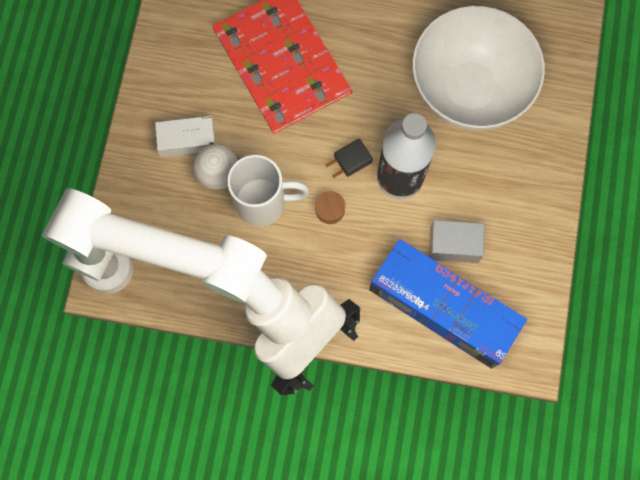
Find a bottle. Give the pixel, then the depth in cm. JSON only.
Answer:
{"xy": [405, 157], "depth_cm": 117.7}

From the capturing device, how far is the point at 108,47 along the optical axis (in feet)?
7.215

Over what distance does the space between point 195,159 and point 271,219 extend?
0.137 m

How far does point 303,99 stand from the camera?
4.457 feet

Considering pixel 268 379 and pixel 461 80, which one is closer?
pixel 461 80

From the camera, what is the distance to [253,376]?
2.012 metres

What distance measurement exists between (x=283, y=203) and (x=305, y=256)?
0.269 ft

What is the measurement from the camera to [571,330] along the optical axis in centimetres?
203.6

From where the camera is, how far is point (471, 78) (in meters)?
1.374

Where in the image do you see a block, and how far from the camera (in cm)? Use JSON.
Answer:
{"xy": [456, 241], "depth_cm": 127.0}

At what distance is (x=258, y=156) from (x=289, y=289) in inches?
10.01

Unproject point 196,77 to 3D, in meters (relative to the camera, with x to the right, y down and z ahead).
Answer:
(-0.185, -0.244, 1.379)

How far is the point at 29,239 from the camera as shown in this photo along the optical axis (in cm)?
208.6

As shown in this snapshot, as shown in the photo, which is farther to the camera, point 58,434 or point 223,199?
point 58,434

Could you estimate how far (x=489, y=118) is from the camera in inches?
53.04

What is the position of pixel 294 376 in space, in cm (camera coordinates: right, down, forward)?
(-3.1, 16.6, 111.5)

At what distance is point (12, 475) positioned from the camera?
1962mm

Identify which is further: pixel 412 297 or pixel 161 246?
pixel 412 297

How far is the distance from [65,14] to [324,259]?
1.240 metres
